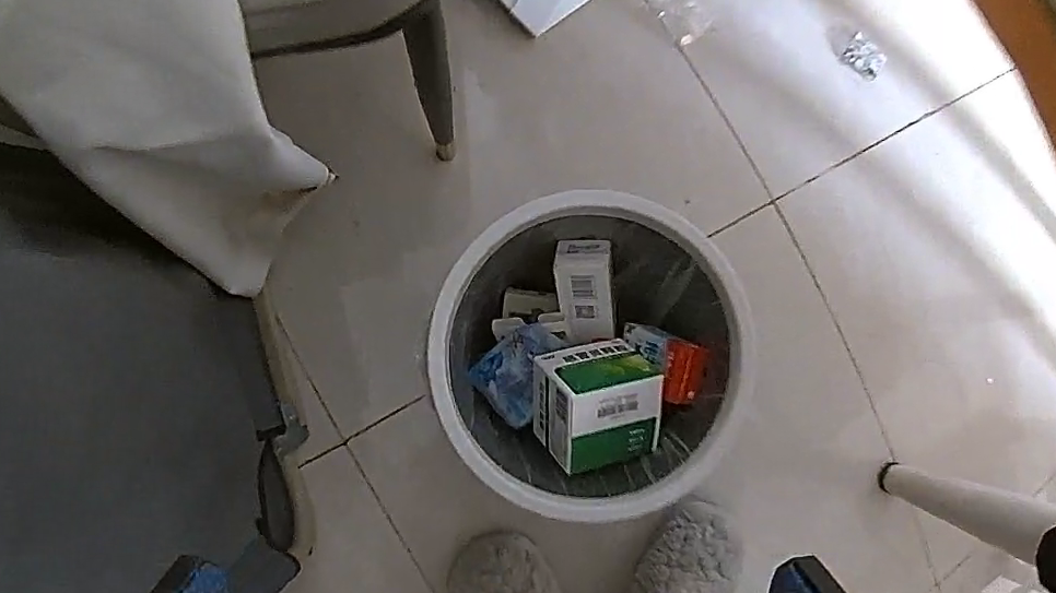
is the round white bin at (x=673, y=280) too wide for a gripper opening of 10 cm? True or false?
true
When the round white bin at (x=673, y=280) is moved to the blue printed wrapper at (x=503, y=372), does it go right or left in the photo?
left
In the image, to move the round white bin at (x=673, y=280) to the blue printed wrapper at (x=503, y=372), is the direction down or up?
down
